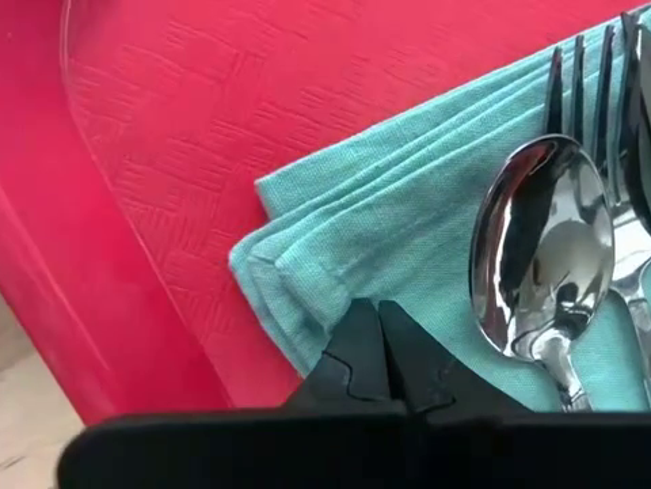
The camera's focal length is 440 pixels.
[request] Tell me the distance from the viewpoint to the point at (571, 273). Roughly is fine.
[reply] approximately 11 cm
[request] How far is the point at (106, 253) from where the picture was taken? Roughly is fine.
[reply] approximately 10 cm
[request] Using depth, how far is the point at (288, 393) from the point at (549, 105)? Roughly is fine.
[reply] approximately 10 cm
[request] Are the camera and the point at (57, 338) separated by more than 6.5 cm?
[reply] yes
